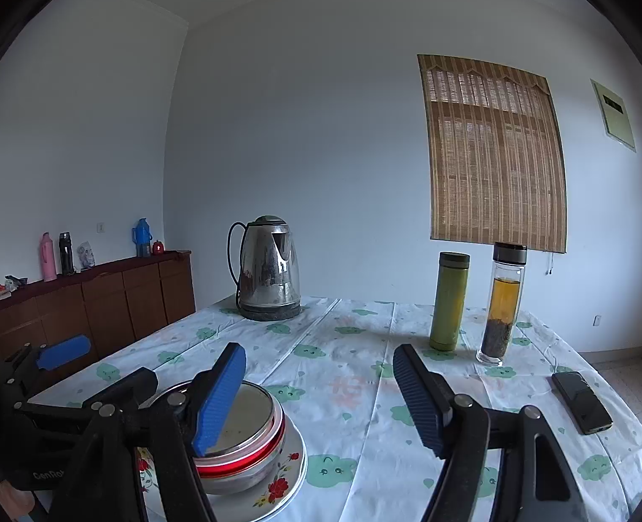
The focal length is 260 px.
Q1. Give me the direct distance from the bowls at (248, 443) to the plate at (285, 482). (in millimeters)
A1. 61 mm

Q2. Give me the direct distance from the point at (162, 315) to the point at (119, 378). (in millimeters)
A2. 2022 mm

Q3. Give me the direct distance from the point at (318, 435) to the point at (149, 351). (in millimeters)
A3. 370 mm

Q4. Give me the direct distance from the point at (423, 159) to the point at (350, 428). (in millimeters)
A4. 1741 mm

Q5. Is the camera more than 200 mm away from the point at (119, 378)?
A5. Yes

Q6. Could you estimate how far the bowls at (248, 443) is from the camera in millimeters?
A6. 132 mm

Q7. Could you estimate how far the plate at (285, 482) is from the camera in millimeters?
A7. 147 mm

